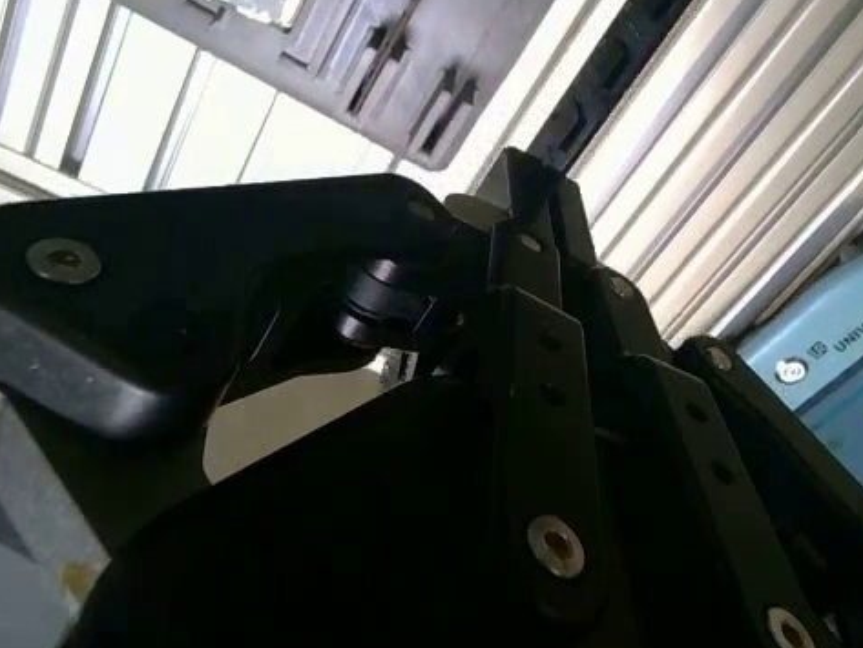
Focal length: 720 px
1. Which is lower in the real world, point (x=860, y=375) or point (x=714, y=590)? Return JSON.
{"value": "point (x=860, y=375)"}
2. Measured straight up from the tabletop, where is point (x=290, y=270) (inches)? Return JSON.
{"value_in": 9.4}
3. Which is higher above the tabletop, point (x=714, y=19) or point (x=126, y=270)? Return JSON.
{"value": "point (x=126, y=270)"}
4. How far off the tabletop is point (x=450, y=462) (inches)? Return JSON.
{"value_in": 10.3}
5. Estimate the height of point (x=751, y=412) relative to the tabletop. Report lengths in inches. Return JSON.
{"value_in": 9.5}
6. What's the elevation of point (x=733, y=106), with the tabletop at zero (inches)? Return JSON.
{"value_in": 0.0}
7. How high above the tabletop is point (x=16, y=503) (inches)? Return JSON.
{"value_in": 10.6}
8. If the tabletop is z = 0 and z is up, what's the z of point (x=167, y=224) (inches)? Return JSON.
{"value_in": 9.5}
